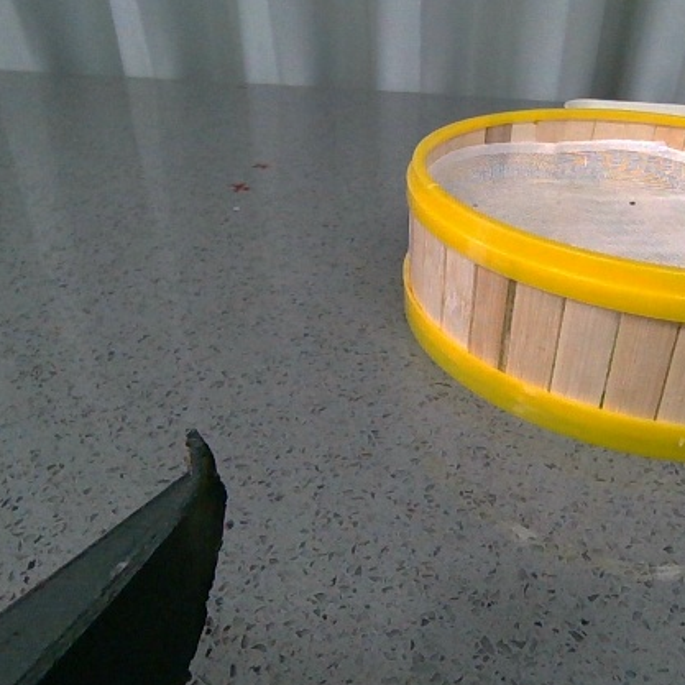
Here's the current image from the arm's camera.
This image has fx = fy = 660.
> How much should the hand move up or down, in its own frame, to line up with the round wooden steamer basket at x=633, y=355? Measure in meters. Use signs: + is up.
-0.035
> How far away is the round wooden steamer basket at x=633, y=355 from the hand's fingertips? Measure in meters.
0.117
